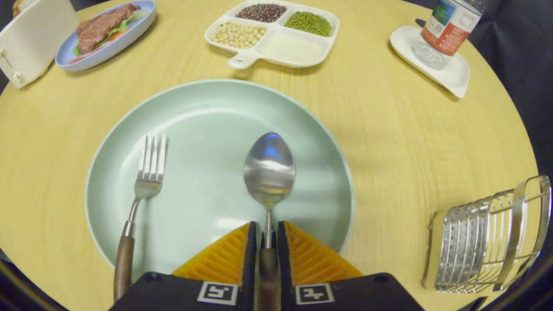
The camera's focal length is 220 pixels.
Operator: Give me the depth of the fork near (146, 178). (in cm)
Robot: 15.5
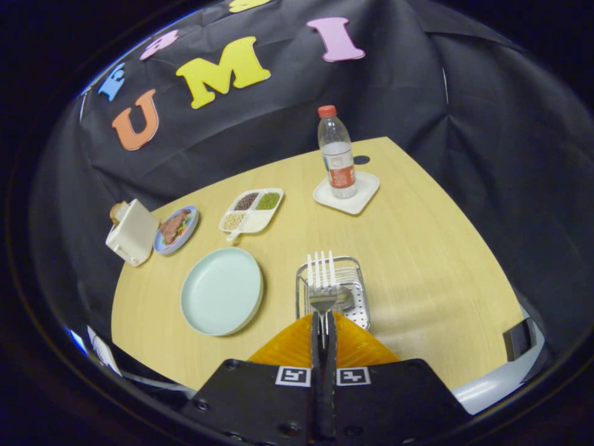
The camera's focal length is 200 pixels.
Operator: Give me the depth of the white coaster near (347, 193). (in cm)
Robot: 41.4
